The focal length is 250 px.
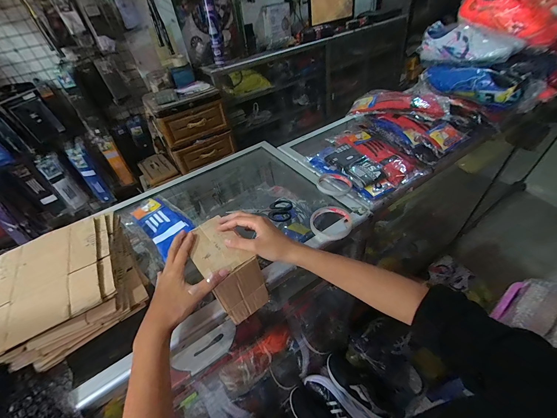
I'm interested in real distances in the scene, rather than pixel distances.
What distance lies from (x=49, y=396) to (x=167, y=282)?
0.691ft

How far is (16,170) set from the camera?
56.66 inches

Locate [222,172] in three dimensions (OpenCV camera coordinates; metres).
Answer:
(-0.472, -0.302, 2.109)

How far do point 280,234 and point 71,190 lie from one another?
182.3cm

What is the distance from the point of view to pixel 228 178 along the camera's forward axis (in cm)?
213.5

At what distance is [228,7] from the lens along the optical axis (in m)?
1.724

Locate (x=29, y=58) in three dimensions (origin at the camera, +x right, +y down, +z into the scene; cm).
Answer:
(-136.6, -82.3, 137.9)

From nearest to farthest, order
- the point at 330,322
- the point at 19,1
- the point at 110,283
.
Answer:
the point at 110,283, the point at 330,322, the point at 19,1

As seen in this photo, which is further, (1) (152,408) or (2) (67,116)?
(2) (67,116)

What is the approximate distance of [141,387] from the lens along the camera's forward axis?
0.288 metres

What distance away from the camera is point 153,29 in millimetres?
1519

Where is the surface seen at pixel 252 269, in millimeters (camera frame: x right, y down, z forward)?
(-41, 96, 401)

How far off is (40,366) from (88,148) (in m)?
1.658

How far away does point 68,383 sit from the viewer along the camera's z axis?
14.14 inches

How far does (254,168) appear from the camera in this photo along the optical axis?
2018 millimetres

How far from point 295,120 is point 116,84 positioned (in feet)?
4.350

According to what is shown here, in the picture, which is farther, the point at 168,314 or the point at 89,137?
the point at 89,137

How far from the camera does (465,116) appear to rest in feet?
2.230

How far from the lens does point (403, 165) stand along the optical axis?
63.8 cm

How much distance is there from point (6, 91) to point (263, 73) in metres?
1.496

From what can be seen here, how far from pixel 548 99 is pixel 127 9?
1.993 metres

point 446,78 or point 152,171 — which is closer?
point 446,78

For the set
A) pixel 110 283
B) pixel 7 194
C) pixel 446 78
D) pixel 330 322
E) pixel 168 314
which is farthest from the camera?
pixel 7 194
